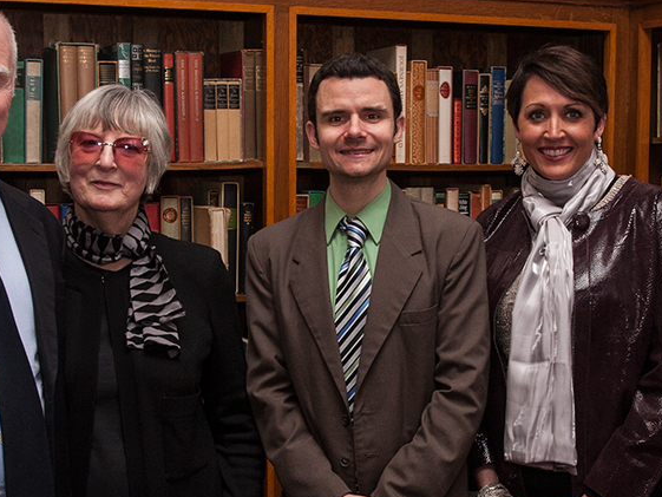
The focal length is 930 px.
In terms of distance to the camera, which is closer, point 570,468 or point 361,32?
point 570,468

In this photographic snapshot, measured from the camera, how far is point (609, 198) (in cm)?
203

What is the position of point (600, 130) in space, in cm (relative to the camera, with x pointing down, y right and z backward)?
(-27, 61, -209)

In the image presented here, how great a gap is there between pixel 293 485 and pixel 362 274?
46 cm

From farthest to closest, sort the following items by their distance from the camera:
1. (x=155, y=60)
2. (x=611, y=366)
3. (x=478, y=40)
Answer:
(x=478, y=40) → (x=155, y=60) → (x=611, y=366)

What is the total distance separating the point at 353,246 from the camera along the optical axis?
6.54 ft

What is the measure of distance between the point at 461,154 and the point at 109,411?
6.01 feet

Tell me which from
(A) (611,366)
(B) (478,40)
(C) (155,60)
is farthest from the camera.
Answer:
(B) (478,40)

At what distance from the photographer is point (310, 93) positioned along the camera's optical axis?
2093mm

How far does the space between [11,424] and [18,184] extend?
63.7 inches

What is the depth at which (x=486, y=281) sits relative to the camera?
2.06 metres

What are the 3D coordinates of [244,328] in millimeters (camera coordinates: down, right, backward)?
(293, -312, -3391)

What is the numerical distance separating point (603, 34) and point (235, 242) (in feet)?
5.13

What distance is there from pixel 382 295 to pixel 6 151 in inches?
60.1

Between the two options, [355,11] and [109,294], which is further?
[355,11]

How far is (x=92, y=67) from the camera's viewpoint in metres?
2.95

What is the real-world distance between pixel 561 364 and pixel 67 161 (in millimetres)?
1154

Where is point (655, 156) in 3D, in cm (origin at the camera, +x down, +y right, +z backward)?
(-35, 122, -342)

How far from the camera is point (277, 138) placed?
307 cm

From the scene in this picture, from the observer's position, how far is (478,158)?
11.0 feet

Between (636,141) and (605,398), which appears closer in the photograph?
(605,398)

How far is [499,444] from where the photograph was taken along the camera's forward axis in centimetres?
205

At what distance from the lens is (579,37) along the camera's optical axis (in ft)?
11.5
